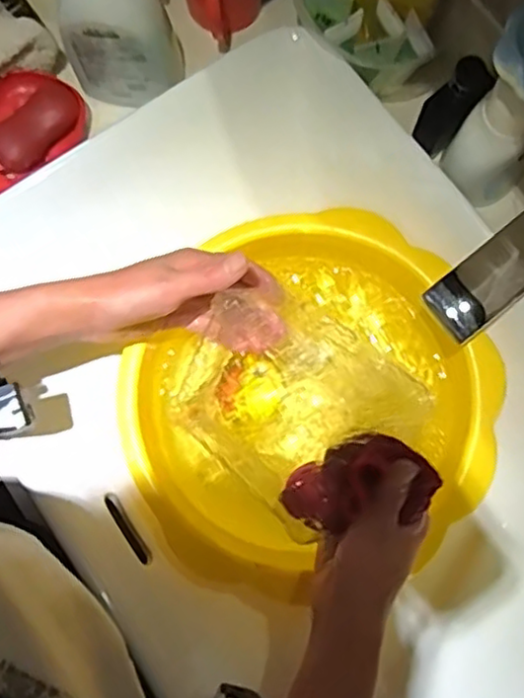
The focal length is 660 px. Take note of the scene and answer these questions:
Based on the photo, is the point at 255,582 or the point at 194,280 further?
the point at 255,582

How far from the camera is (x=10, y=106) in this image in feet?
1.937

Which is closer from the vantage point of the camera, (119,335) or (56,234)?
(119,335)

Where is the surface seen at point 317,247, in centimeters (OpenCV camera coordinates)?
(4.5, -8.3, 53.5)

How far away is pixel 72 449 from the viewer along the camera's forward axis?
594mm

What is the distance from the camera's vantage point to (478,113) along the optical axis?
517mm

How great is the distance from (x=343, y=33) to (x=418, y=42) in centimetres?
6.4

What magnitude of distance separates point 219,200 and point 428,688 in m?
0.441

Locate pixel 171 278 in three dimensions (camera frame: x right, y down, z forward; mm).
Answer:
(-60, -46, 435)

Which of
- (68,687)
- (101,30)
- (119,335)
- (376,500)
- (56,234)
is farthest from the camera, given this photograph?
(56,234)

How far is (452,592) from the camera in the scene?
525 mm

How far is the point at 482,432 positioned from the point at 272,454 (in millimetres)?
174

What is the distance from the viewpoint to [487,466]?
1.592 ft

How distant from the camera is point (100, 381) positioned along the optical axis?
0.632 meters

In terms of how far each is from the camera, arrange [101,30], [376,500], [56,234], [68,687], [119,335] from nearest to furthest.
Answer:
1. [68,687]
2. [376,500]
3. [119,335]
4. [101,30]
5. [56,234]

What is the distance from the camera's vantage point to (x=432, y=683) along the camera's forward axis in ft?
1.581

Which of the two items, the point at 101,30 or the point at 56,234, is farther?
the point at 56,234

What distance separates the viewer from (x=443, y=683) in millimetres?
479

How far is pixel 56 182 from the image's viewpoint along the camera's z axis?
0.546 meters

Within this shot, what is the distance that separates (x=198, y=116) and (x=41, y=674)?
0.437 m

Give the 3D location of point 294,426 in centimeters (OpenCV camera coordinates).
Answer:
(2.8, 6.6, 56.1)

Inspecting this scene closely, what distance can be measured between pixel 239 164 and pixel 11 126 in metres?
0.203

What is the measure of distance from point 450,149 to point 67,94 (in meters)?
0.343
